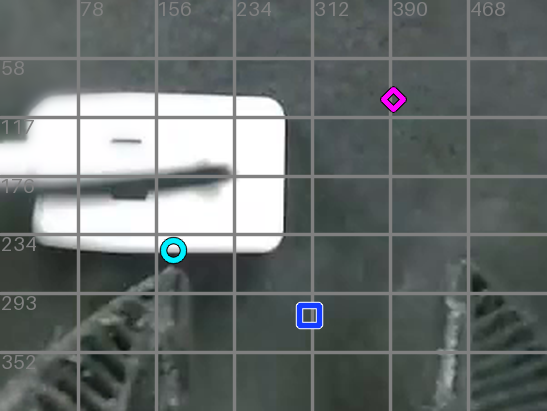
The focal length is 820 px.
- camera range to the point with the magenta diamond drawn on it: 19 cm
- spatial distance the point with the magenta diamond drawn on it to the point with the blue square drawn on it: 5 cm
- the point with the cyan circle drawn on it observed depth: 17 cm
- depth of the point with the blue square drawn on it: 18 cm
